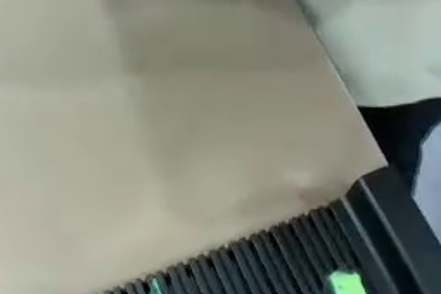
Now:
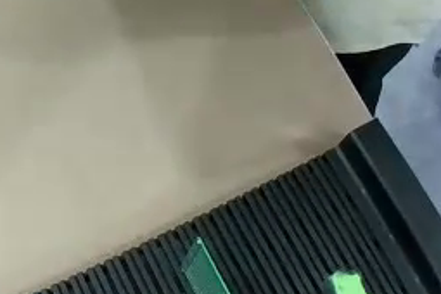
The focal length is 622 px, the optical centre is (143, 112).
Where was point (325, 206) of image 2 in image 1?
[328, 262]
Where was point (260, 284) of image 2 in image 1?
out of view
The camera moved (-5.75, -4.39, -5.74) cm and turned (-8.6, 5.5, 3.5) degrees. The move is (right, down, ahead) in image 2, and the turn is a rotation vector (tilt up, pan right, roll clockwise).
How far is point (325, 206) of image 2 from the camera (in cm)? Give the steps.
Match in image 1: (328, 262)
Lens distortion: too large to triangulate
Estimated depth ≈ 49.7 cm
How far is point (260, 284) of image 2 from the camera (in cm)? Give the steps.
Match in image 1: out of view, so can't triangulate
Estimated depth ≈ 47.5 cm
